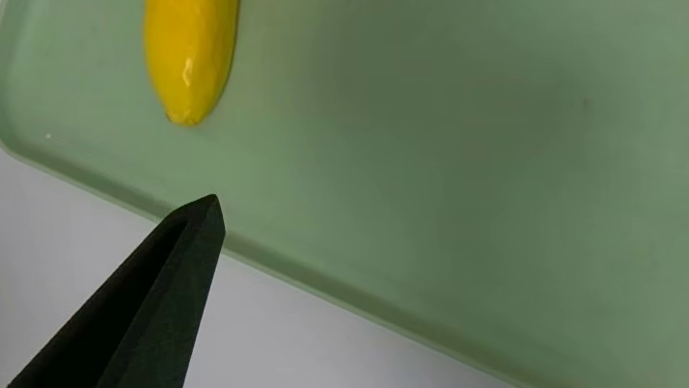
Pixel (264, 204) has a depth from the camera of 11.4 in.
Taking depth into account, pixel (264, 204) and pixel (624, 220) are 6.1 in apart.
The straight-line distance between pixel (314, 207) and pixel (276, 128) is 1.6 in.
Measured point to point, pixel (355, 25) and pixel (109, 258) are 6.4 in apart.
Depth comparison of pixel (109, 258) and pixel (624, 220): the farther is pixel (109, 258).
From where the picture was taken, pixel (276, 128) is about 11.3 in away.
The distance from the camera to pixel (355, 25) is 10.9 in.
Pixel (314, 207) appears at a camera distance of 11.1 in.
